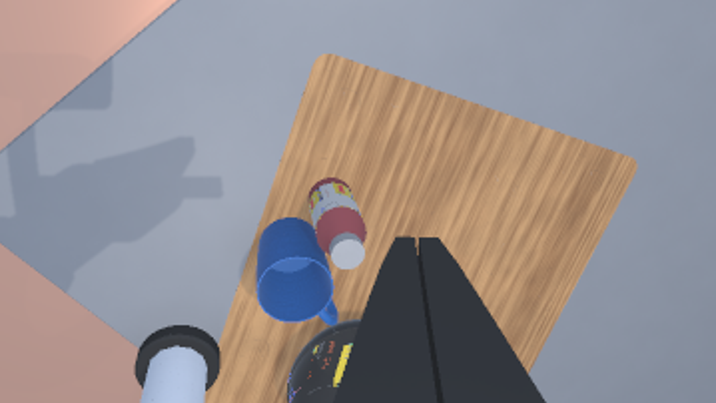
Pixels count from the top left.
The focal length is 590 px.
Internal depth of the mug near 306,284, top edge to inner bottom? around 8.7 cm
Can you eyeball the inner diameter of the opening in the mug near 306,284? around 6.9 cm
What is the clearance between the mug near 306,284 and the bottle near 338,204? around 0.9 cm
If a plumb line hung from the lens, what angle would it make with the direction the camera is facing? around 26 deg
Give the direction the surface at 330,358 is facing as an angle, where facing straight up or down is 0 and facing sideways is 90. around 1 deg
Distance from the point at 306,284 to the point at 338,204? around 11.5 cm
